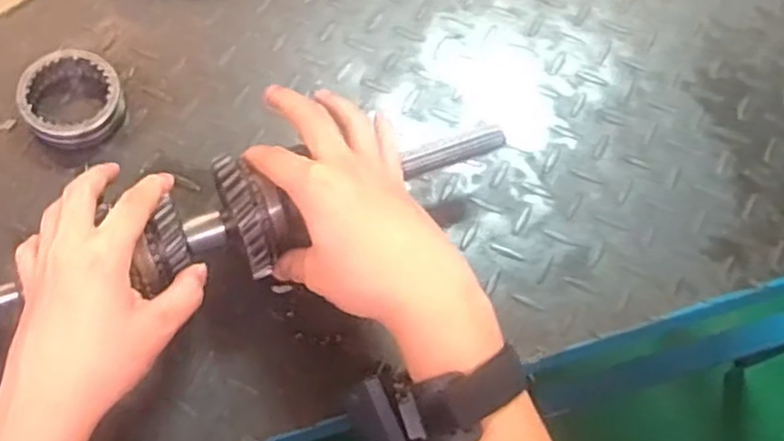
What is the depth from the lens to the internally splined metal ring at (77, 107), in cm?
50.9
